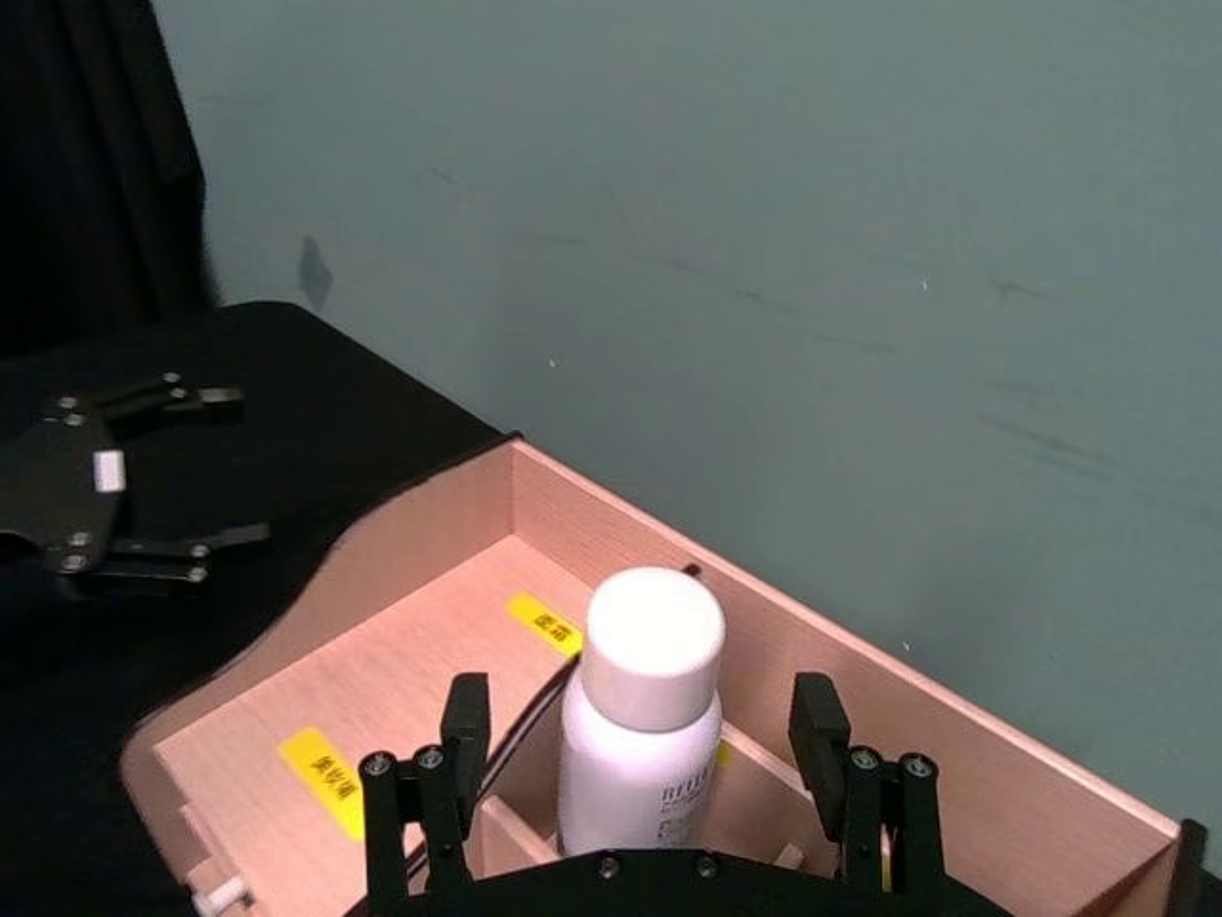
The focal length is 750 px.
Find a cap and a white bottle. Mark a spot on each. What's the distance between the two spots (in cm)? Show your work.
Cap: pixel (655, 625), depth ~ 18.4 cm
White bottle: pixel (642, 705), depth ~ 18.1 cm
Gap across the image ~ 1.9 cm
Depth gap = 18.4 - 18.1 = 0.3 cm
Straight-line distance = sqrt(gap across the image**2 + depth gap**2) = sqrt(1.9**2 + 0.3**2) = 1.9 cm
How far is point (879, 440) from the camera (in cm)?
38.4
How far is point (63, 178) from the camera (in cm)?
78.2
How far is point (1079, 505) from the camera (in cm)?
32.9
